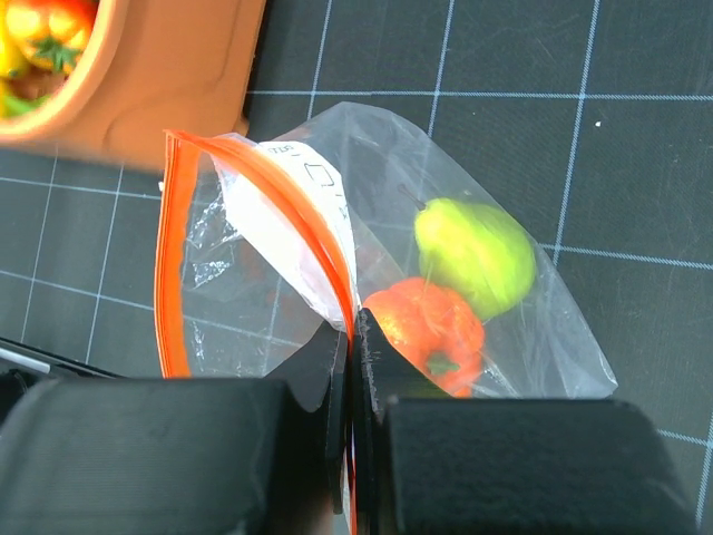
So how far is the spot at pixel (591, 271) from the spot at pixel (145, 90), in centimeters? I get 32.4 centimeters.
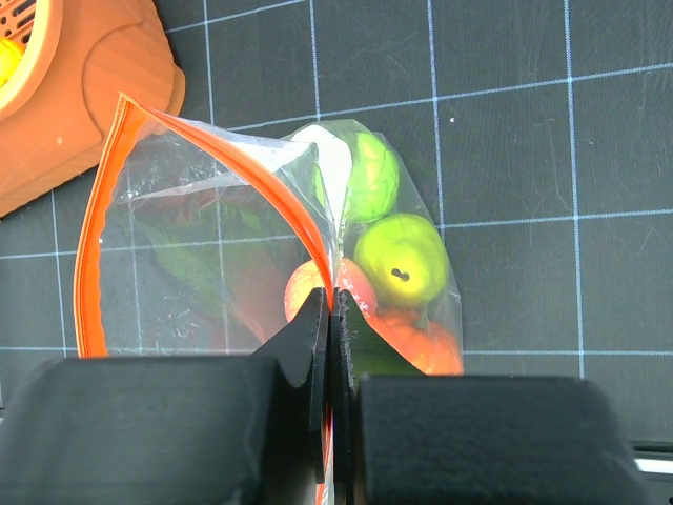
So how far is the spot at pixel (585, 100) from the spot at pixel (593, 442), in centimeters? I get 36.2 centimeters.
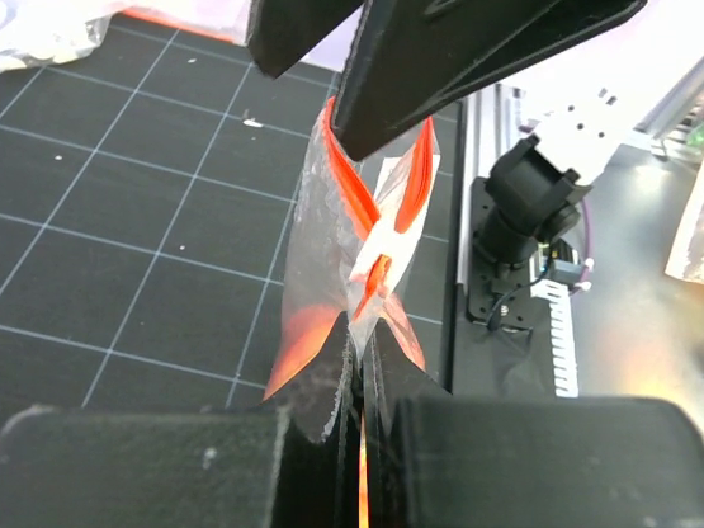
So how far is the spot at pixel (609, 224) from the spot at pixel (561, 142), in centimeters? I get 25.4 centimeters.
